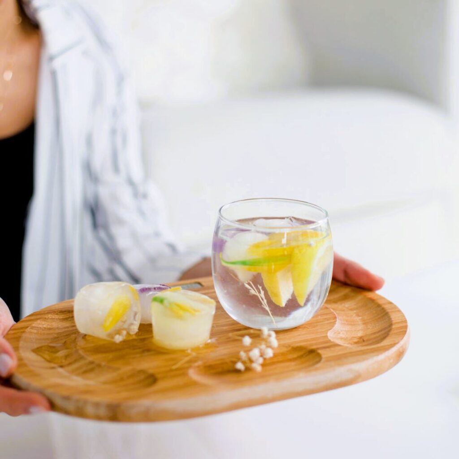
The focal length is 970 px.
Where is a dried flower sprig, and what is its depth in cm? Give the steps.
Location: (260, 297)
Edge pixels: (248, 282), (275, 324)
Span in the image = √((275 - 248)² + (324 - 282)²) = 50 px
Physical span ≈ 3.7 cm
Depth = focal length · physical span / span in the image = 970 · 3.7 / 50 = 71.8 cm
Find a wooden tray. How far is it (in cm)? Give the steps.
Location: (207, 370)
Edge pixels: (11, 379), (408, 340)
Span in the image = √((408 - 11)² + (379 - 340)²) = 399 px
Physical span ≈ 28.5 cm
Depth = focal length · physical span / span in the image = 970 · 28.5 / 399 = 69.3 cm
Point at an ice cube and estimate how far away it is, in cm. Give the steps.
Location: (107, 310)
Edge pixels: (73, 309), (140, 311)
Span in the image = √((140 - 73)² + (311 - 309)²) = 67 px
Physical span ≈ 5.0 cm
Depth = focal length · physical span / span in the image = 970 · 5.0 / 67 = 72.4 cm
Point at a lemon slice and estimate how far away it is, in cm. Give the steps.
Location: (309, 266)
Edge pixels: (297, 300), (322, 238)
Span in the image = √((322 - 297)² + (300 - 238)²) = 67 px
Physical span ≈ 4.9 cm
Depth = focal length · physical span / span in the image = 970 · 4.9 / 67 = 70.9 cm
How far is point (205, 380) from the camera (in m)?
0.670
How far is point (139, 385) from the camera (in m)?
0.667
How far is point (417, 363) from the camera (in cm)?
89.1
